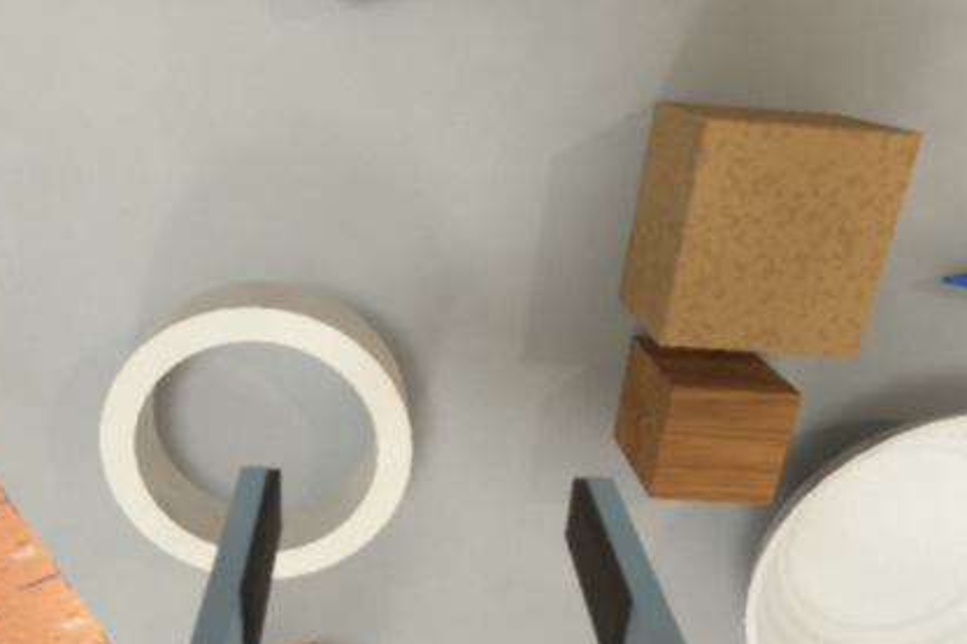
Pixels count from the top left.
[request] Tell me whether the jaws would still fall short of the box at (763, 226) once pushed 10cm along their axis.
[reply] No
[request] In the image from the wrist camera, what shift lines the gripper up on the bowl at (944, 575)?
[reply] Right by 20.0cm / down by 11.8cm
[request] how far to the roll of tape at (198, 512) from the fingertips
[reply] 14.6cm
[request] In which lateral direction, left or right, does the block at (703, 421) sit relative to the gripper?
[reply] Right
